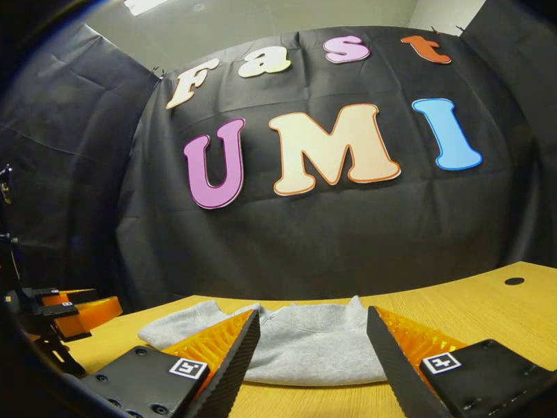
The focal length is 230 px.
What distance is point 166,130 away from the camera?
2.661ft

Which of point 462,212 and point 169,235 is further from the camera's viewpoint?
point 169,235

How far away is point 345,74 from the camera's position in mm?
683

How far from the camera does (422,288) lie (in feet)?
1.613

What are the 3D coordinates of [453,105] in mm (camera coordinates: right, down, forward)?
(603, -437, 517)

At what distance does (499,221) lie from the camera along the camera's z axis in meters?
0.426

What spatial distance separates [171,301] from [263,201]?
0.643m

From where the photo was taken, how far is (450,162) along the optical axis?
1.675 ft

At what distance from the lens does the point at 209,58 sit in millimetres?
868

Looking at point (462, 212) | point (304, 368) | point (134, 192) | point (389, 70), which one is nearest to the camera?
point (304, 368)

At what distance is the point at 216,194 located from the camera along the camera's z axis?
0.734m

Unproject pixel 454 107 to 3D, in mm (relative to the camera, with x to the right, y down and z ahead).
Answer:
(606, -426, 516)

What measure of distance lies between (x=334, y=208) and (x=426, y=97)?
58.2 cm

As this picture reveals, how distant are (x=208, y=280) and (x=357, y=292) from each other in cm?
51.5

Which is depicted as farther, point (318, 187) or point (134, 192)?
point (134, 192)

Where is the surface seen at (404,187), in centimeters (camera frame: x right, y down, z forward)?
(35.6, -7.2, 55.4)

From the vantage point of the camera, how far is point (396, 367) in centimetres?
6.9

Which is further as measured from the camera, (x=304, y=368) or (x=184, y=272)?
(x=184, y=272)

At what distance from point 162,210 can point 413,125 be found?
98.5 centimetres

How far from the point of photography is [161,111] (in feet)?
2.719

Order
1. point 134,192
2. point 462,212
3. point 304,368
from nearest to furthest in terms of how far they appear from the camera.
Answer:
point 304,368 < point 462,212 < point 134,192

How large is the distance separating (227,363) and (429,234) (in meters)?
0.626

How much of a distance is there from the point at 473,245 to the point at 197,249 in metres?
0.926
